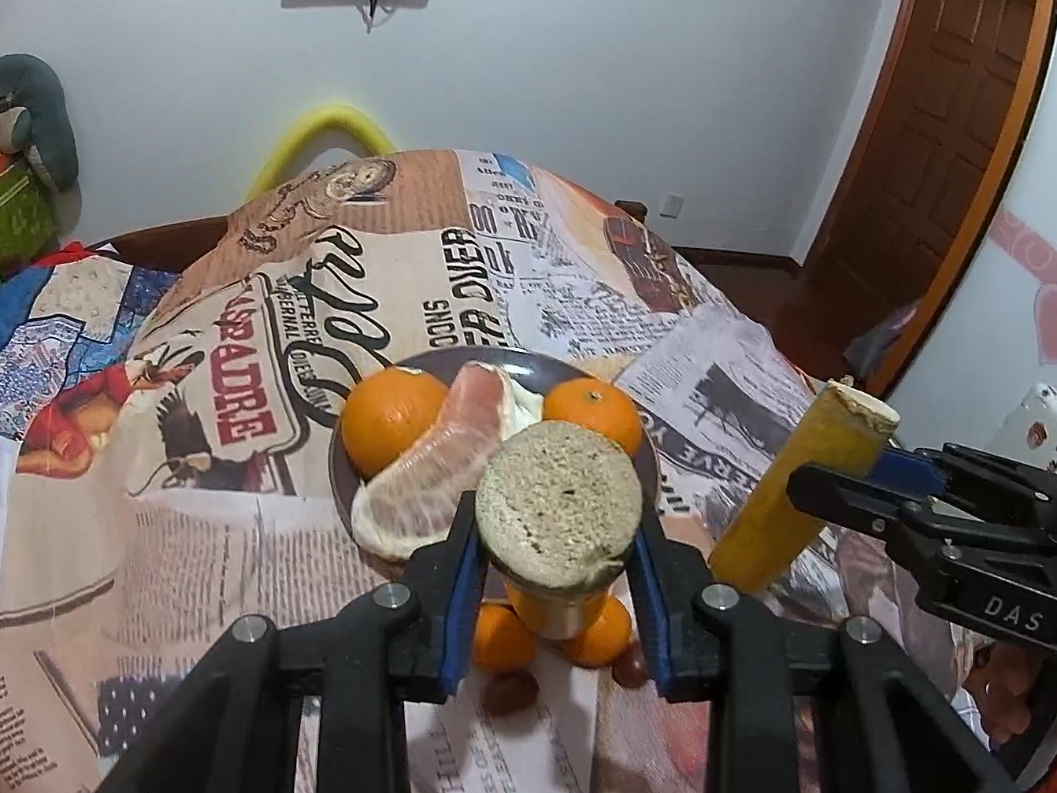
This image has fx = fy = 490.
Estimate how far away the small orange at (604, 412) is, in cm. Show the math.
Real size: about 5.9 cm
Opposite edges: (551, 389), (643, 430)
Apparent size = sqrt((643 - 551)^2 + (430 - 389)^2) = 101 px
Depth = focal length * real size / apparent size = 490 * 5.9 / 101 = 28.6 cm
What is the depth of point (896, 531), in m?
0.119
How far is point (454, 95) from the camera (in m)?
1.224
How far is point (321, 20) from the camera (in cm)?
90.9
